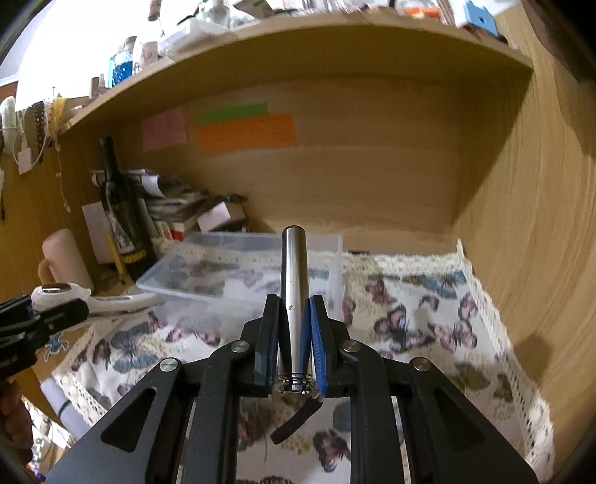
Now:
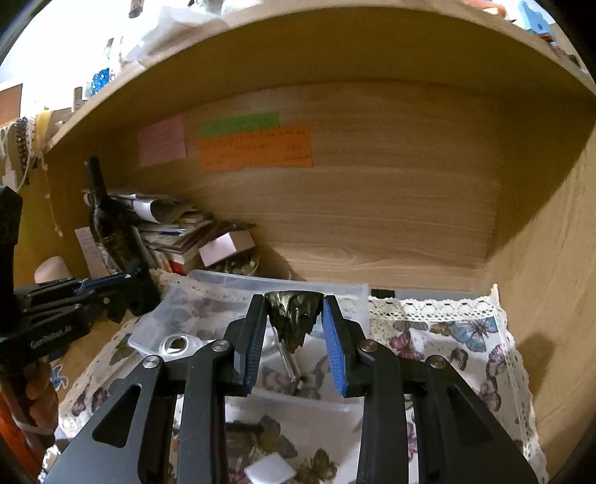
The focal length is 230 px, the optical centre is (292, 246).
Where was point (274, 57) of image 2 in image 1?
[265, 59]
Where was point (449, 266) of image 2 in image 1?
[418, 231]
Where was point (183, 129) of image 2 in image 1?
[185, 117]
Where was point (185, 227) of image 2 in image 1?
[186, 199]
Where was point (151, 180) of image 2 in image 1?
[152, 163]
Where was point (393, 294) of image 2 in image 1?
[367, 253]
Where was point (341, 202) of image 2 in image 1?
[319, 175]
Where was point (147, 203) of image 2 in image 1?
[154, 177]
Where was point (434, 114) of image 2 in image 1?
[396, 101]
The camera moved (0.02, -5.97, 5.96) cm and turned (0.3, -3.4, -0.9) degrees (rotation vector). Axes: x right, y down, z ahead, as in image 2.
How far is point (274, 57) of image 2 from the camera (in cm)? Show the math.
Match in image 1: (265, 59)
Lens distortion: too large to triangulate
Depth by eye ≈ 16.0 cm
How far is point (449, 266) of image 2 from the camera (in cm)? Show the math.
Match in image 1: (418, 231)
Lens distortion: too large to triangulate
Depth by eye ≈ 33.6 cm
